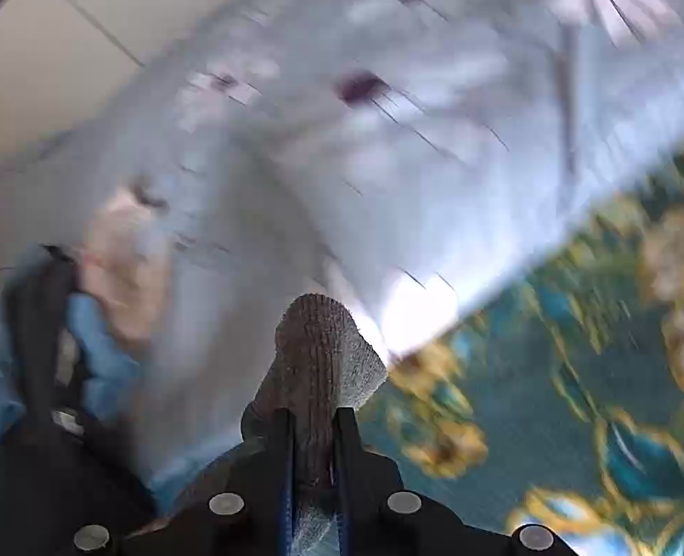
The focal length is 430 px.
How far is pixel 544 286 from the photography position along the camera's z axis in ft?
0.727

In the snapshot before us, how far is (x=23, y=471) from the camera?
0.708 feet

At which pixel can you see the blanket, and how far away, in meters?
(624, 459), 0.156 meters

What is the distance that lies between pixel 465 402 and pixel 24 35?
1554 millimetres

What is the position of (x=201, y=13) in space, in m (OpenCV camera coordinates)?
(-0.435, -0.874, 1.160)

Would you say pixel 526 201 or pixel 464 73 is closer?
pixel 526 201

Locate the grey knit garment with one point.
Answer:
(319, 359)

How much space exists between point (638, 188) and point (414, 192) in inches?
5.68

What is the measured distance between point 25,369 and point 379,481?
0.300m

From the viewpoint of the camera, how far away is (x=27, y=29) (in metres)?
0.930

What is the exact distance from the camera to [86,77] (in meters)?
1.134

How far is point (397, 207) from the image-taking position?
0.787ft

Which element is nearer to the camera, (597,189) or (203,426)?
(597,189)

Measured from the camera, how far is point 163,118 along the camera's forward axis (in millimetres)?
644

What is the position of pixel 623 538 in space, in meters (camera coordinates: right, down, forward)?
(0.131, 0.113, 0.136)

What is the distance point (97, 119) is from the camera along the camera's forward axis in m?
0.969

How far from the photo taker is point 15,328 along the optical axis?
0.286 m

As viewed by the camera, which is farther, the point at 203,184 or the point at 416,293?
the point at 203,184

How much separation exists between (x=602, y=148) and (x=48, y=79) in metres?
1.533
